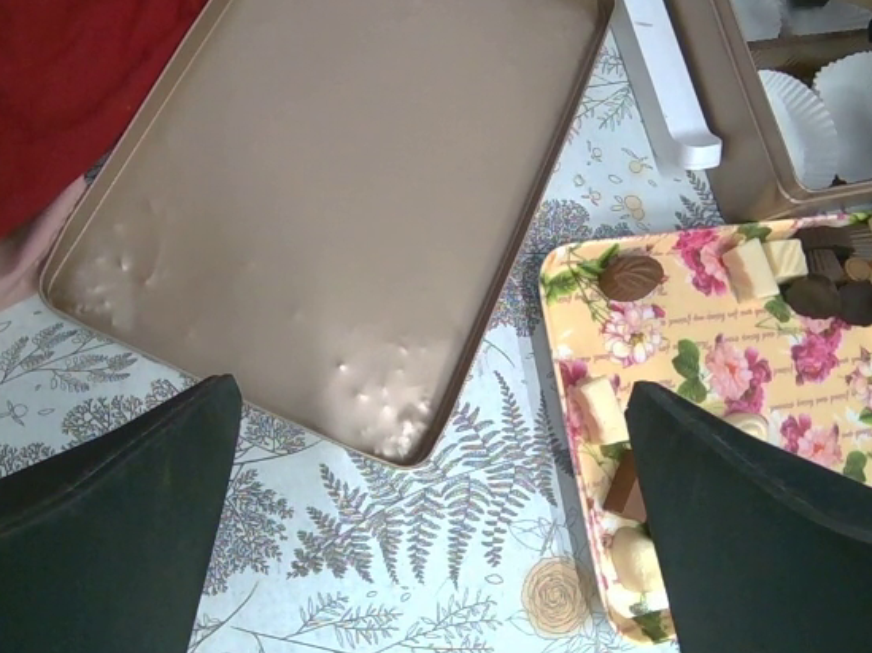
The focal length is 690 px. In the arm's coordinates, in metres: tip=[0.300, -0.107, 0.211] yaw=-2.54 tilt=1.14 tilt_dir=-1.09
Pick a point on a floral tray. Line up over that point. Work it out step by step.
Floral tray: pixel (815, 374)
Going straight down, the gripper lands at: (334, 441)
Gap right in the image ≈ 0.290 m
Gap up in the image ≈ 0.045 m
Image right, in the arm's axes = (cos(yaw), sin(yaw)) = (cos(-2.54), sin(-2.54)) = (-0.824, -0.566)
Image up, in the arm's axes = (-sin(yaw), cos(yaw)) = (0.566, -0.824)
Move = gap right × image right + gap up × image up = 0.290 × (-0.824, -0.566) + 0.045 × (0.566, -0.824) = (-0.213, -0.201) m
Target = tip + move = (0.300, -0.107) + (-0.213, -0.201) = (0.087, -0.308) m
Distance to move = √((-0.213)² + (-0.201)²) = 0.293 m
Already lined up (within 0.02 m)? 0.293 ≥ 0.02, so no
